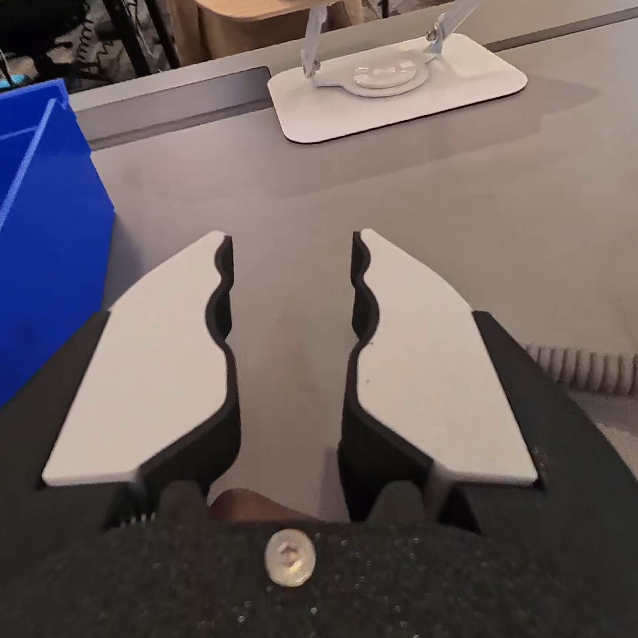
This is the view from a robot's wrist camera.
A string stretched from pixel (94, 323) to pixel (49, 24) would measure 270.8 centimetres.
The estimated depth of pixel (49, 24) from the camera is 188.7 centimetres.
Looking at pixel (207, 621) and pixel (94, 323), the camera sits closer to pixel (207, 621).
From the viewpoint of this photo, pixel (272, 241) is 28.3 centimetres away.
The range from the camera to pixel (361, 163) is 32.4 centimetres.
